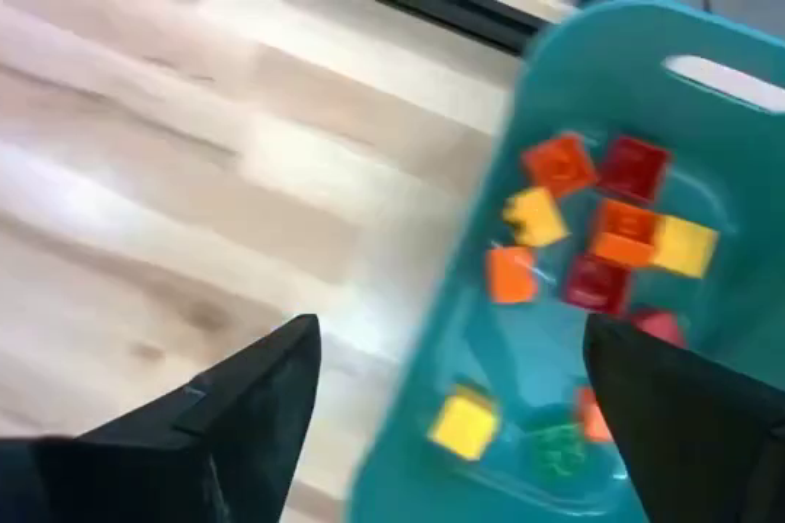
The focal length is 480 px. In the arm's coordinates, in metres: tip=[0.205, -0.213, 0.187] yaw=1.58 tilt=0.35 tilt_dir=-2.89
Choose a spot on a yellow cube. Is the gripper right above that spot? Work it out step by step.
Yellow cube: pixel (465, 427)
Spot straight below the gripper: (463, 283)
Gap right in the image: about 0.002 m
Gap up in the image: about -0.084 m
Image right, in the arm's axes = (cos(yaw), sin(yaw)) = (cos(1.58), sin(1.58)) = (-0.009, 1.000)
Image up, in the arm's axes = (-sin(yaw), cos(yaw)) = (-1.000, -0.009)
Move = gap right * image right + gap up * image up = 0.002 * (-0.009, 1.000) + (-0.084) * (-1.000, -0.009) = (0.084, 0.003) m
Target = tip + move = (0.205, -0.213) + (0.084, 0.003) = (0.289, -0.210) m
Length of the move = sqrt(0.084^2 + 0.003^2) = 0.084 m
Lined up (within 0.02 m)? 0.084 >= 0.02, so no
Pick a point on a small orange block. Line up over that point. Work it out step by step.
Small orange block: pixel (627, 224)
Spot straight below the gripper: (463, 283)
Gap right in the image: about 0.096 m
Gap up in the image: about 0.037 m
Image right, in the arm's axes = (cos(yaw), sin(yaw)) = (cos(1.58), sin(1.58)) = (-0.009, 1.000)
Image up, in the arm's axes = (-sin(yaw), cos(yaw)) = (-1.000, -0.009)
Move = gap right * image right + gap up * image up = 0.096 * (-0.009, 1.000) + 0.037 * (-1.000, -0.009) = (-0.038, 0.096) m
Target = tip + move = (0.205, -0.213) + (-0.038, 0.096) = (0.167, -0.117) m
Length of the move = sqrt((-0.038)^2 + 0.096^2) = 0.103 m
Lined up before the move (within 0.02 m)? 0.103 >= 0.02, so no
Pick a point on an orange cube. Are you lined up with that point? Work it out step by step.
Orange cube: pixel (558, 161)
Spot straight below the gripper: (463, 283)
Gap right in the image: about 0.057 m
Gap up in the image: about 0.074 m
Image right, in the arm's axes = (cos(yaw), sin(yaw)) = (cos(1.58), sin(1.58)) = (-0.009, 1.000)
Image up, in the arm's axes = (-sin(yaw), cos(yaw)) = (-1.000, -0.009)
Move = gap right * image right + gap up * image up = 0.057 * (-0.009, 1.000) + 0.074 * (-1.000, -0.009) = (-0.075, 0.056) m
Target = tip + move = (0.205, -0.213) + (-0.075, 0.056) = (0.130, -0.157) m
Length of the move = sqrt((-0.075)^2 + 0.056^2) = 0.094 m
Lined up (within 0.02 m)? 0.094 >= 0.02, so no
